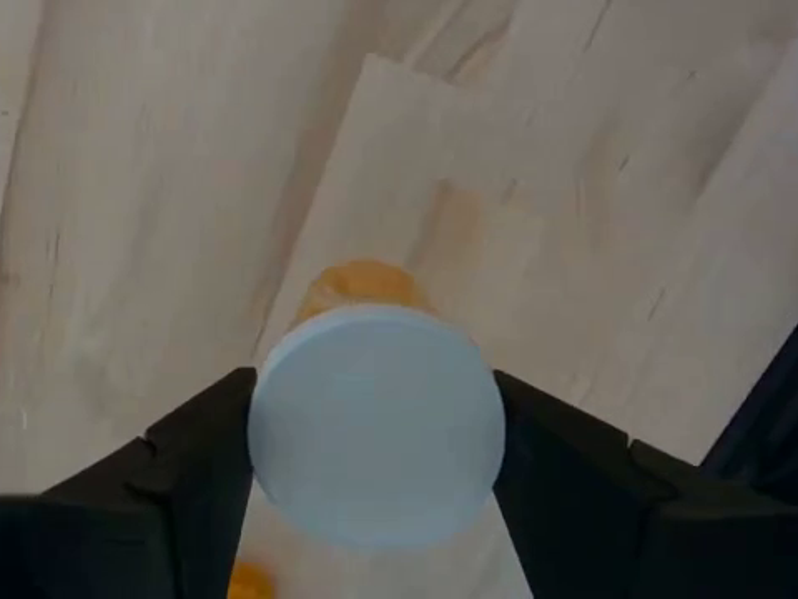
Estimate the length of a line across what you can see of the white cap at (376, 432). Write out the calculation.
Real size ≈ 4.4 cm
Edge pixels: (376, 306), (376, 546)
Apparent size = 546 - 306 = 240 px
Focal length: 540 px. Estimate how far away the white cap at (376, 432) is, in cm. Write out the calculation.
Distance = focal length * real size / apparent size = 540 * 4.4 / 240 = 9.9 cm
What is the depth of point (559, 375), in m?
0.238
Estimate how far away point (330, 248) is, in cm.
23.9
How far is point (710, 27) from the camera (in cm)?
19.6
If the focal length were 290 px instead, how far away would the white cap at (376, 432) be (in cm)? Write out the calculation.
Distance = focal length * real size / apparent size = 290 * 4.4 / 240 = 5.3 cm
